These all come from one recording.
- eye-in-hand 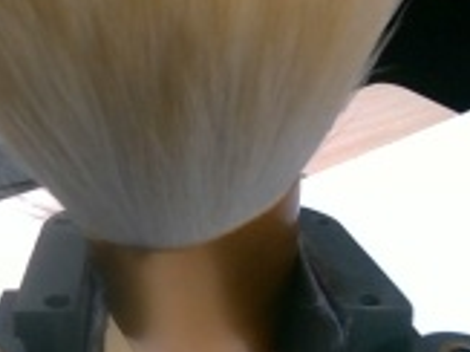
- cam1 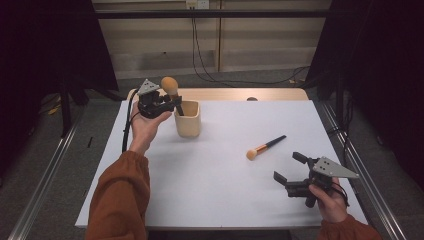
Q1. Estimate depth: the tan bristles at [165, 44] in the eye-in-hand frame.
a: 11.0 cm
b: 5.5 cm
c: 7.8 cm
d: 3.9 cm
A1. b

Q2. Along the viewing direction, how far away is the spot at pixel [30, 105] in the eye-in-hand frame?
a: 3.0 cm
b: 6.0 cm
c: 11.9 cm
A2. b

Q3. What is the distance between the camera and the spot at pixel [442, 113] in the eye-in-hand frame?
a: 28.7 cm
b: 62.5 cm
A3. b

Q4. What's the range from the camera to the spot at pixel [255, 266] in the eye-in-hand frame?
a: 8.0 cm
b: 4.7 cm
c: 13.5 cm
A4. a

